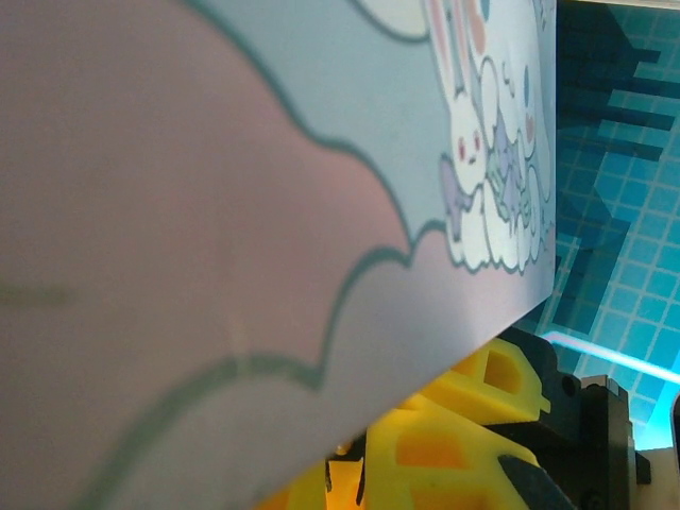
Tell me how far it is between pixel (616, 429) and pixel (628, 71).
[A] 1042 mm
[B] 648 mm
B
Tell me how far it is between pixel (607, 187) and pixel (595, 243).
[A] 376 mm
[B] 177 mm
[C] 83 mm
C
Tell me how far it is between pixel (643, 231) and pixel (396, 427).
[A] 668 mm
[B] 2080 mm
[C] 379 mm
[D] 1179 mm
A
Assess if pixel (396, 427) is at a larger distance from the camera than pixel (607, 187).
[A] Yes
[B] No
B
